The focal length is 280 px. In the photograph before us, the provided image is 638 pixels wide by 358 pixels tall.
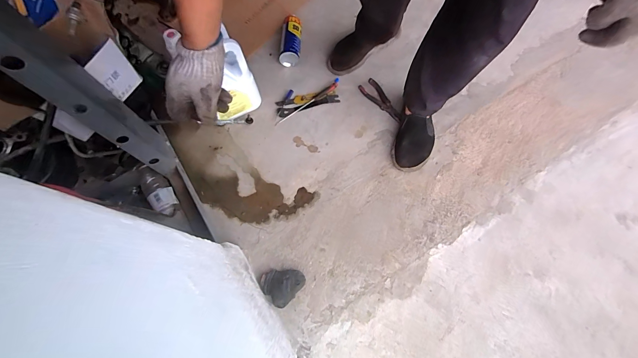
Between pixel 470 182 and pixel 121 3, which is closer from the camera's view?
pixel 470 182

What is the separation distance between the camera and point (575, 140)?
31.34 inches

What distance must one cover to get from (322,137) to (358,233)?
0.30 metres

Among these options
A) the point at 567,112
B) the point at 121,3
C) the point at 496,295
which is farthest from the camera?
the point at 121,3

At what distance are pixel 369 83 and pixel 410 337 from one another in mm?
715

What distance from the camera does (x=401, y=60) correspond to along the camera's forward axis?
934 mm

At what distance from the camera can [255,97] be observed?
2.747 ft

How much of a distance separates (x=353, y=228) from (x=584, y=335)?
62.9 cm

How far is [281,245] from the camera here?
0.74 metres

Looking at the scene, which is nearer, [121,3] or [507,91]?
[507,91]

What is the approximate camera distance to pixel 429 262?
718 millimetres

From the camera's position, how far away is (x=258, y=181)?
2.642 ft

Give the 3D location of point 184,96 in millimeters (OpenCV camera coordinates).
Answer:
(-199, -122, 418)

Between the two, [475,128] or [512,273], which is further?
[475,128]

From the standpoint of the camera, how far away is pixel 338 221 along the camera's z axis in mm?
763

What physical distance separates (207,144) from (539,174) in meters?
0.95

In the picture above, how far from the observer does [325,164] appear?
2.679 feet

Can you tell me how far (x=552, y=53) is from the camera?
2.913 feet

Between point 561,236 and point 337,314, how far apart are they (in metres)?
0.63

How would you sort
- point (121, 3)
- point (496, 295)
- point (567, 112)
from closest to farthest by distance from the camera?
point (496, 295) → point (567, 112) → point (121, 3)

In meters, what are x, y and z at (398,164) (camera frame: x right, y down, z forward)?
(0.217, -0.039, 0.777)

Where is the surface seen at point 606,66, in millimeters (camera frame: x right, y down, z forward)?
(922, -362, 906)

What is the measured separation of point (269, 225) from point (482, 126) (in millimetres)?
678
